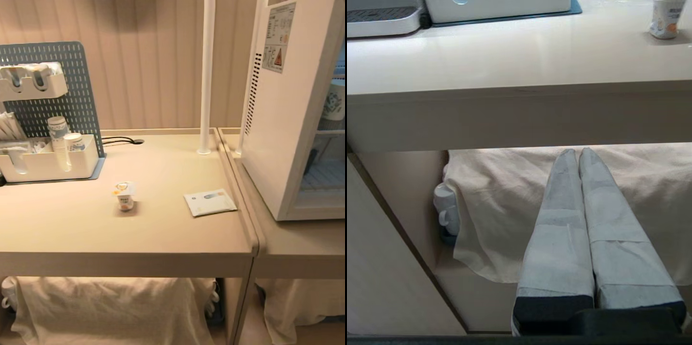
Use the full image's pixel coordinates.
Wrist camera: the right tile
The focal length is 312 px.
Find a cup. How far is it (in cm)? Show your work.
Pixel: (665, 20)
Opposite edges: (652, 16), (678, 20)
Span in the image = sqrt((678 - 652)^2 + (20 - 16)^2) = 26 px
Actual span ≈ 4.0 cm
Distance from the camera = focal length * actual span / span in the image = 312 * 4.0 / 26 = 48.0 cm
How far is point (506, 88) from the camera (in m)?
0.405
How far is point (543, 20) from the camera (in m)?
0.598
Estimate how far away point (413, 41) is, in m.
0.559
